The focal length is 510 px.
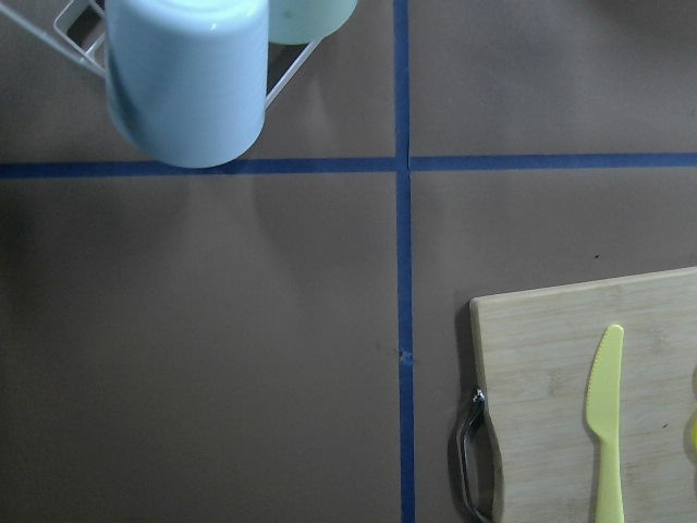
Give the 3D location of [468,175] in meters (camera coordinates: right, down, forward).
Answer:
(0.082, -0.061, 0.348)

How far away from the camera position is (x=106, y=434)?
0.346m

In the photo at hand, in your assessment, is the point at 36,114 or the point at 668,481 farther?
the point at 668,481

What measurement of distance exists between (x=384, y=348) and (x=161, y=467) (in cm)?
17.5

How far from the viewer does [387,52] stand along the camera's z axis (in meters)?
0.339

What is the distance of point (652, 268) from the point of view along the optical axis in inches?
14.12

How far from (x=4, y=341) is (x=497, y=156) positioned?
35.5 cm

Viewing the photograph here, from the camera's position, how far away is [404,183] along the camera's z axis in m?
0.346

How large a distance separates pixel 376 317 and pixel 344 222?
69 mm

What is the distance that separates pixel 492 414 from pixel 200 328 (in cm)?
20.8

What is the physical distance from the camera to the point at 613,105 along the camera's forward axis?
349mm

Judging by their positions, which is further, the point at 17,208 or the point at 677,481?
the point at 677,481

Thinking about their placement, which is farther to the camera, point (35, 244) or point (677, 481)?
point (677, 481)

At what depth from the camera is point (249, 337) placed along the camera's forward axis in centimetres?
34.7

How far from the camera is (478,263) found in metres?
0.352

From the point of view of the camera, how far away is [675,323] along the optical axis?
350 millimetres

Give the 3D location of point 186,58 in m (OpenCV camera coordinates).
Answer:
(-0.060, -0.076, 0.187)

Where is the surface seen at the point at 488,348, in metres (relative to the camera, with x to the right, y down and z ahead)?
(0.095, 0.057, 0.345)

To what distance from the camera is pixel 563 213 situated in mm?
353

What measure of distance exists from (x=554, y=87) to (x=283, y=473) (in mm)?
326

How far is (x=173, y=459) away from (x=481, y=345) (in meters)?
0.226
